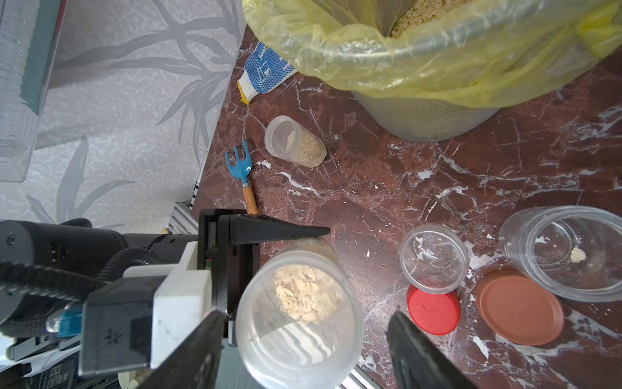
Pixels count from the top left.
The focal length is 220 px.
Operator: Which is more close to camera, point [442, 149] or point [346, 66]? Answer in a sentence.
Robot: It looks like point [346, 66] is nearer.
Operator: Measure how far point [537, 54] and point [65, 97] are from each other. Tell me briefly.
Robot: Looks like 71.5 cm.
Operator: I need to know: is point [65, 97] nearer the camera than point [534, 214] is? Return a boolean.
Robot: false
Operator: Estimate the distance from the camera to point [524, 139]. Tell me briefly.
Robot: Somewhere near 29.8 cm.
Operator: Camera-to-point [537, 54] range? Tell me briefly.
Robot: 14.6 cm or so.
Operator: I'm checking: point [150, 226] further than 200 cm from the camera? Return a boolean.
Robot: false
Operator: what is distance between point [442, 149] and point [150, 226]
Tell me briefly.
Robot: 79.6 cm or so.
